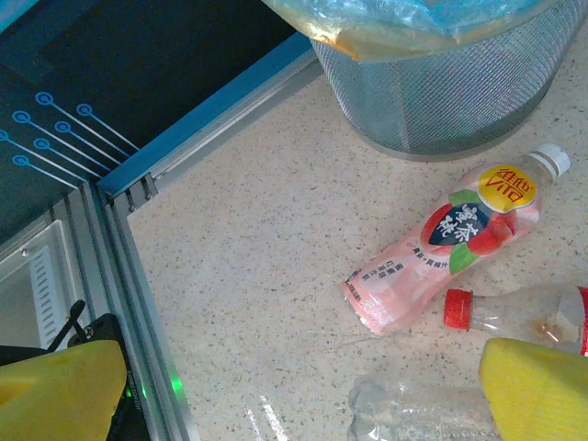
Would rotating the camera to the left push the pink peach-tea bottle @ 450,253 further from the centre of view?
Answer: yes
Suppose the photo fades out column by column, beginning on the left. Is the pink peach-tea bottle @ 450,253 gone before the middle of the picture?
Answer: no
